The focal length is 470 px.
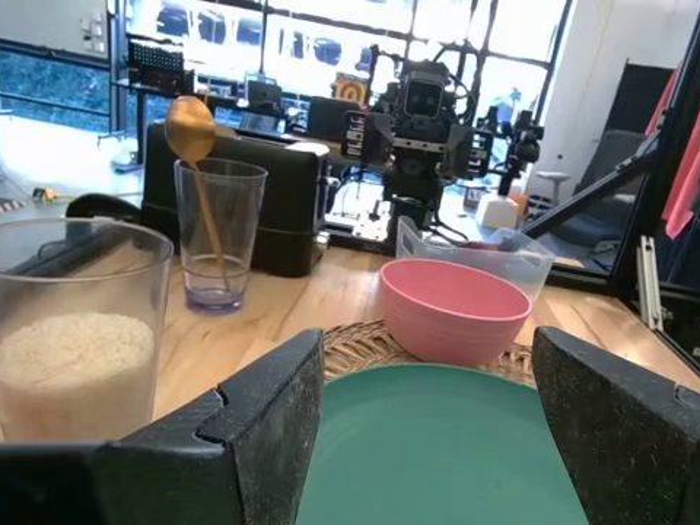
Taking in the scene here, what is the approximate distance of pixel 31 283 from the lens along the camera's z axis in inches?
7.71

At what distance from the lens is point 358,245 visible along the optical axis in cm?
76.4

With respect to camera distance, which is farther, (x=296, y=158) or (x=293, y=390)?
(x=296, y=158)

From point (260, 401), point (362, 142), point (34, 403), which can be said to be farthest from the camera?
point (362, 142)

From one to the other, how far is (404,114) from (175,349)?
0.373 meters

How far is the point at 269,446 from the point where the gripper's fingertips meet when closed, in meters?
0.049

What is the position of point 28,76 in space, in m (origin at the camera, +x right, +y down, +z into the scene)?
(-3.130, -1.817, 4.850)

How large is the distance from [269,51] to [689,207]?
3.676 metres

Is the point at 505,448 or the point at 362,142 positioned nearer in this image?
the point at 505,448

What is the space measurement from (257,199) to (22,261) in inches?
9.64

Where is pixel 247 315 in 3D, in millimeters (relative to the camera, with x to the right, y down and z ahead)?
(-106, 56, 501)

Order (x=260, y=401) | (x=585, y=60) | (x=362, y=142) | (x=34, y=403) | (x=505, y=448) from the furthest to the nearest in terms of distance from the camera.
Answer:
(x=585, y=60)
(x=362, y=142)
(x=505, y=448)
(x=34, y=403)
(x=260, y=401)

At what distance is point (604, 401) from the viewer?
0.073m

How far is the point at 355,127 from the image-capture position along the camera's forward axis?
574 mm

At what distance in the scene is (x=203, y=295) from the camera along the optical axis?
48.5cm

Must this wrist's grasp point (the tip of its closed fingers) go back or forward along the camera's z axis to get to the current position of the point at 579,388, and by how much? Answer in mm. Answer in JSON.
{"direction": "back", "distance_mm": 27}

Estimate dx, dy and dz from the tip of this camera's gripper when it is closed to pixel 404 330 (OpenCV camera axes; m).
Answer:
(0.032, 0.042, 0.324)

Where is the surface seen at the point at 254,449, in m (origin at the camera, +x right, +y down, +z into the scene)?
(-0.013, 0.025, 0.065)

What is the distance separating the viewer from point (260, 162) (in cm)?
57.5

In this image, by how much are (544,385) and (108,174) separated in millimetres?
4706

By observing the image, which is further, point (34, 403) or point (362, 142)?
point (362, 142)

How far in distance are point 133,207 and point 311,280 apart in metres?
0.259

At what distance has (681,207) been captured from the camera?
3231 millimetres

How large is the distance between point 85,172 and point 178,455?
472.2 centimetres

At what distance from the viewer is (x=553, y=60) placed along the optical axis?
436.7 cm

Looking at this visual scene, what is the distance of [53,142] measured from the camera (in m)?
4.875

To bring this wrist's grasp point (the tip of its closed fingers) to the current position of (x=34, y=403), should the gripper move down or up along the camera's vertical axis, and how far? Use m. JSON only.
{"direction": "down", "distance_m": 0.043}
